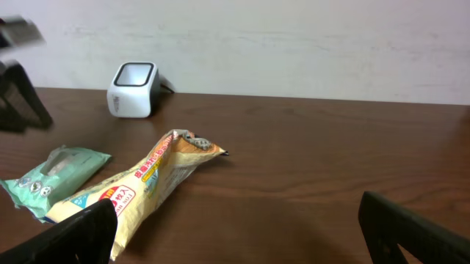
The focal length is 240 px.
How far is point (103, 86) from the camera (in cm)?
62.4
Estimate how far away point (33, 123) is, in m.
0.26
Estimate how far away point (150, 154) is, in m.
0.27
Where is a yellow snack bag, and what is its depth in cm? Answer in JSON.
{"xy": [137, 189], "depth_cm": 23.5}
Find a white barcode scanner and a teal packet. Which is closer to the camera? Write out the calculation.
White barcode scanner: pixel (134, 88), depth ≈ 47.5 cm
Teal packet: pixel (53, 180), depth ≈ 29.0 cm
Depths: 29.0 < 47.5
Answer: teal packet
